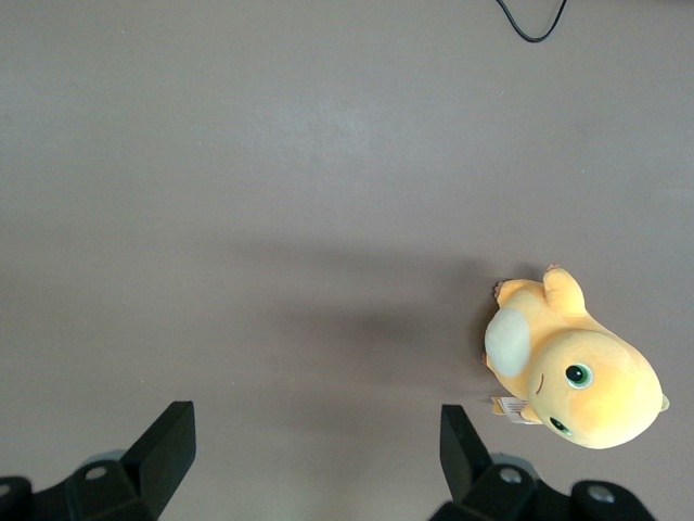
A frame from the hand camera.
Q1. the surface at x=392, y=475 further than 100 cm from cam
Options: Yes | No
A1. No

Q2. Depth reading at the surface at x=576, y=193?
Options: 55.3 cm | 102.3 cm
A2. 55.3 cm

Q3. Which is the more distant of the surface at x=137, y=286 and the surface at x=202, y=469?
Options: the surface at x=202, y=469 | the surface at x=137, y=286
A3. the surface at x=202, y=469

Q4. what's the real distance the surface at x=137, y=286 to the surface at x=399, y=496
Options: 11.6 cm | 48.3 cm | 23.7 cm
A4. 48.3 cm

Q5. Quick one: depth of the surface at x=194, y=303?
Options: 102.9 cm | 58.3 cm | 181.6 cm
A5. 58.3 cm

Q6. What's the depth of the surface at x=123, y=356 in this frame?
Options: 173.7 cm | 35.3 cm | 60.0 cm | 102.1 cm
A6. 60.0 cm

